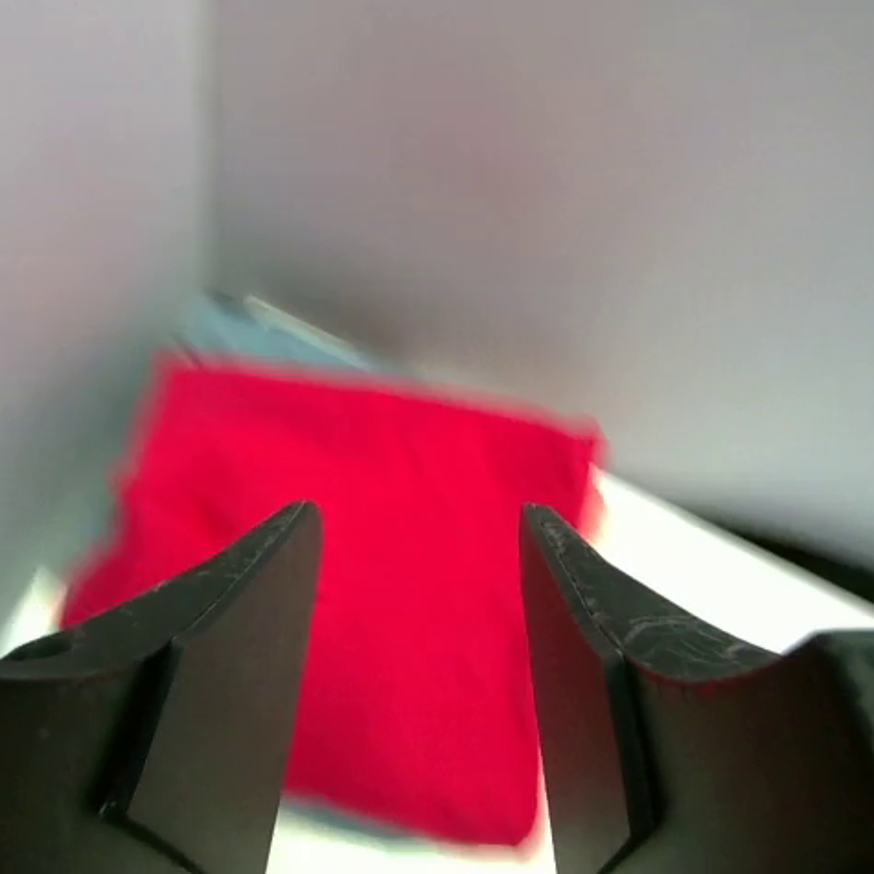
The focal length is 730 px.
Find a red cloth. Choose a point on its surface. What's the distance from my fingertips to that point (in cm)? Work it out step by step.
Where the fingertips would meet: pixel (416, 520), depth ≈ 14.9 cm
Red cloth: pixel (416, 731), depth ≈ 30.9 cm
Forward = object depth − fingertip depth = 30.9 − 14.9 = 16.0 cm
Right of the fingertips ≈ -0.6 cm
Down from the fingertips ≈ 10.8 cm
Distance = √(forward² + right² + down²) = √(16.0² + (-0.6)² + 10.8²) = 19.3 cm
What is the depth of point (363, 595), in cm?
32.8
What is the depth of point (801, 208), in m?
0.313
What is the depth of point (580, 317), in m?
0.417
